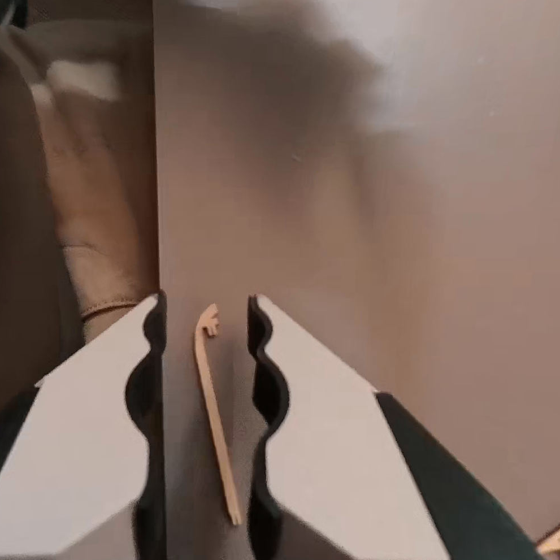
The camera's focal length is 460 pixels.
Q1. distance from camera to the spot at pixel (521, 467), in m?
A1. 0.191 m

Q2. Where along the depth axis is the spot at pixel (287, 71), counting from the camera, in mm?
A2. 209 mm

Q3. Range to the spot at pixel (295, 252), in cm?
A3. 19.1 cm

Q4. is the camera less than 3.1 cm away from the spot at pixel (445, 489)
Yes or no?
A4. no

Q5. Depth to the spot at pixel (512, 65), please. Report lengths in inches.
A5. 9.2 in

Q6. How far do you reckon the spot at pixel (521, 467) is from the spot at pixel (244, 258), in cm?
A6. 13.9 cm

